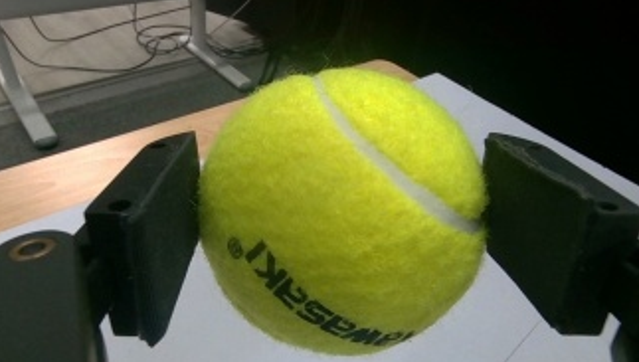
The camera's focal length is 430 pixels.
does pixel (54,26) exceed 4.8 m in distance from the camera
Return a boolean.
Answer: False
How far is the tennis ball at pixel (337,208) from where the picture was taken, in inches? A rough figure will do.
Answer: 3 in, roughly.
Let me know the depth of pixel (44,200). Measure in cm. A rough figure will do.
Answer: The camera is 37 cm from pixel (44,200).
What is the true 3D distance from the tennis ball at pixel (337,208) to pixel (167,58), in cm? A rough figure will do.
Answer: Approximately 207 cm.
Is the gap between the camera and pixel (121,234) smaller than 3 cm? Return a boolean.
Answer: False
